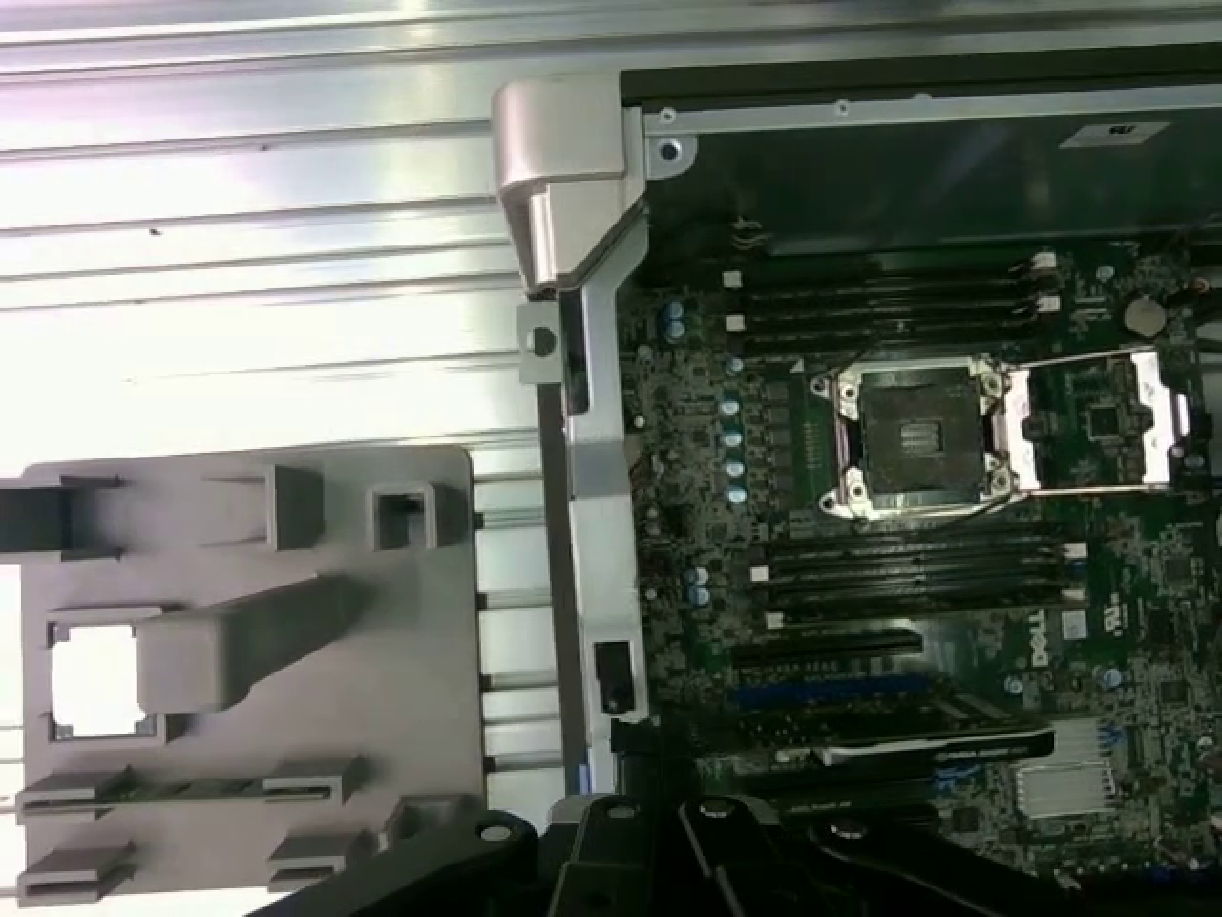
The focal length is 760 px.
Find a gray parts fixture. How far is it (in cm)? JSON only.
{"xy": [252, 639], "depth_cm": 25.2}
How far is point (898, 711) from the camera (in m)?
0.32
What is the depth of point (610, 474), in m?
0.21
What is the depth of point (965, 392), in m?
0.36
